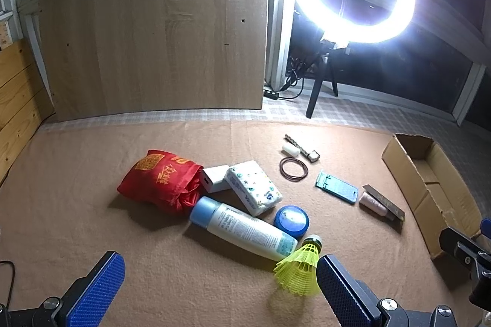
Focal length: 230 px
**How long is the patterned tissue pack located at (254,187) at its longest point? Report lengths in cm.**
Roughly 7.9 centimeters at its longest.

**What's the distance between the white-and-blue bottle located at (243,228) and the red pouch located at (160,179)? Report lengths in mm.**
roughly 131 millimeters

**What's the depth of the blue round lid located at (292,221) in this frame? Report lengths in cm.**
Estimated at 31.0 centimeters.

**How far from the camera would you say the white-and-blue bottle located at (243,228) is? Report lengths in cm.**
28.8 centimeters from the camera.

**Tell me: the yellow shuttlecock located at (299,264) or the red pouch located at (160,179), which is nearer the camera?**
The yellow shuttlecock, by the look of it.

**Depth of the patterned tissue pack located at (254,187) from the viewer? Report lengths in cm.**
That's 31.3 centimeters.

